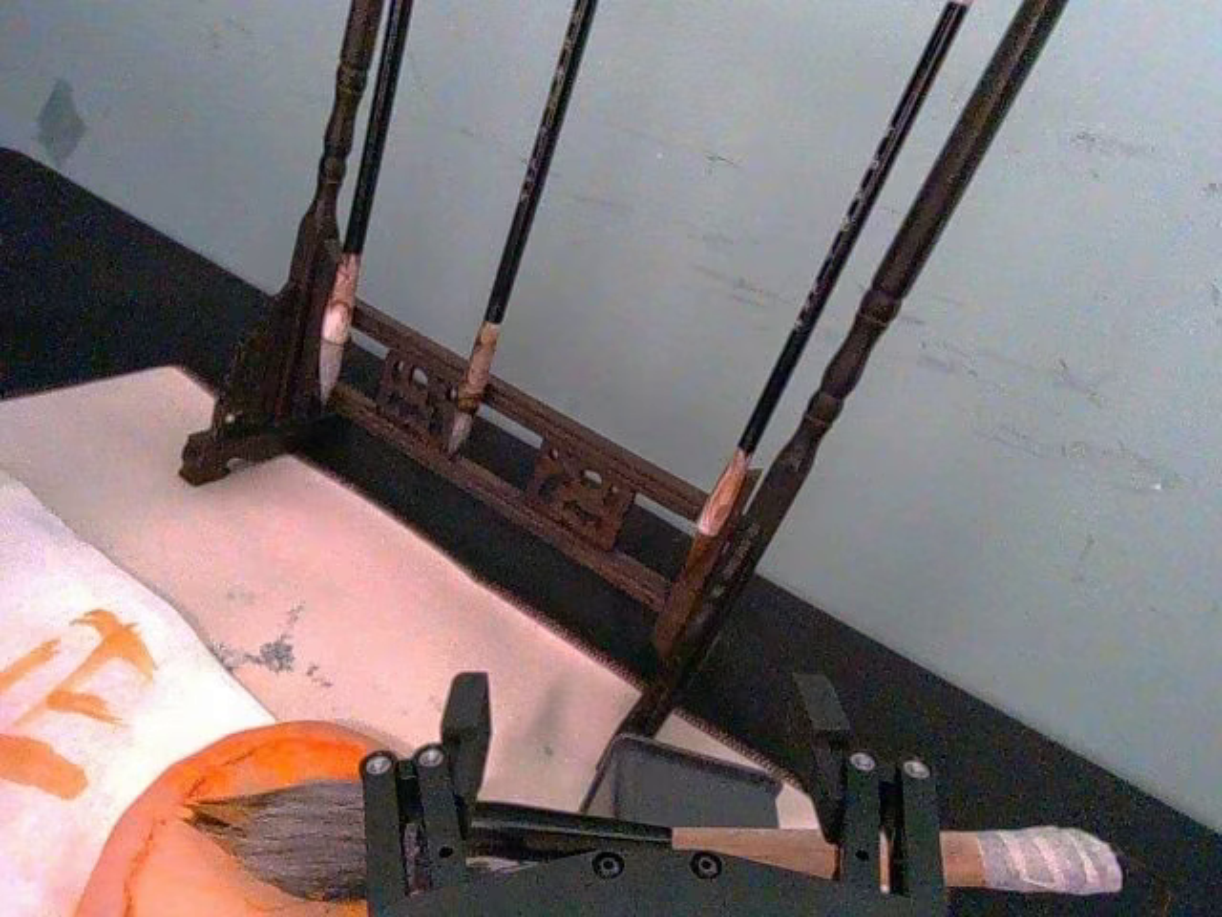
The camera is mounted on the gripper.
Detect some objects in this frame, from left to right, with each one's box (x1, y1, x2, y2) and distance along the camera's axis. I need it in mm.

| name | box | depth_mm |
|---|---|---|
| orange paint bowl | [76, 722, 378, 917] | 207 |
| large calligraphy brush | [319, 0, 412, 403] | 357 |
| large calligraphy brush | [655, 0, 972, 651] | 288 |

